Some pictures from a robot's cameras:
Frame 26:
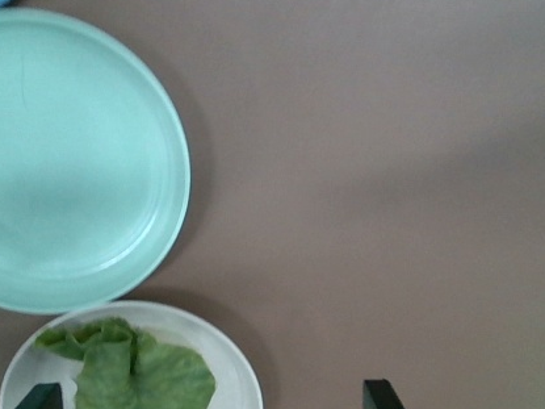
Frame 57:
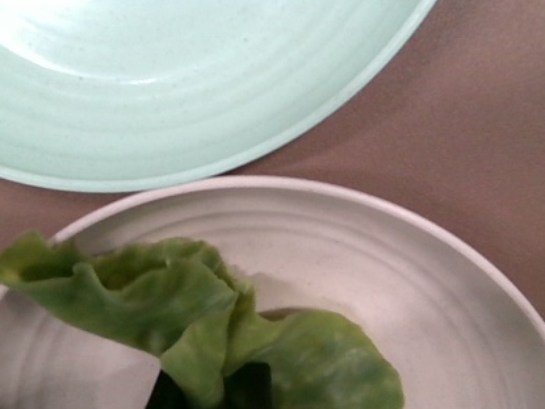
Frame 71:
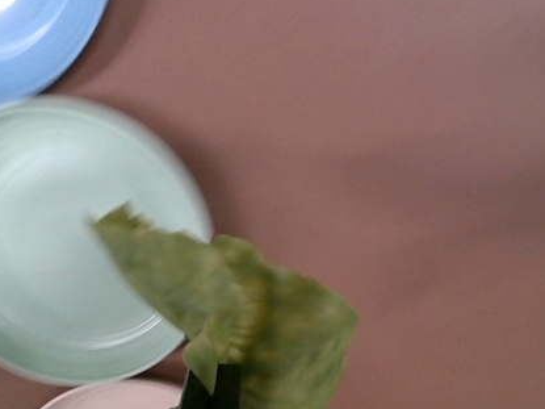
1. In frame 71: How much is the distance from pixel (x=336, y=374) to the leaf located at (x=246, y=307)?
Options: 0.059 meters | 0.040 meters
0.040 meters
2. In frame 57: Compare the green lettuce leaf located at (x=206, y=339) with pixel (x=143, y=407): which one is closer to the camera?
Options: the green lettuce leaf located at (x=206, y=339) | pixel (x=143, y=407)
the green lettuce leaf located at (x=206, y=339)
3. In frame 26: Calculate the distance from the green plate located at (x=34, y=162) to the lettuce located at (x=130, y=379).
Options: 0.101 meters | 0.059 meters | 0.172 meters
0.172 meters
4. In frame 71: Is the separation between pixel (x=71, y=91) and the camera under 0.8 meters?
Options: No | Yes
Yes
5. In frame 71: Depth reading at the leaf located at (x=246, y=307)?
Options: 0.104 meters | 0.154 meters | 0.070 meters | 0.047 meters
0.154 meters
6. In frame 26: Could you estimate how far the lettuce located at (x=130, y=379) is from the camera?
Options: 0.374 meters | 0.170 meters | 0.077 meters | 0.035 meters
0.374 meters
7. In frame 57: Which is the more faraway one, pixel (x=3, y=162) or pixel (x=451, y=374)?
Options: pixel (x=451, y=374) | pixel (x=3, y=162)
pixel (x=451, y=374)
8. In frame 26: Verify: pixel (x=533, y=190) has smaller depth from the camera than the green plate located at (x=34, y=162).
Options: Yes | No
No
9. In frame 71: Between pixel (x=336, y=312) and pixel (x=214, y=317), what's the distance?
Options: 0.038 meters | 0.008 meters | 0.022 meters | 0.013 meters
0.038 meters
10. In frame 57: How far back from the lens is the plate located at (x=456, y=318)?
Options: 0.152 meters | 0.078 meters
0.152 meters
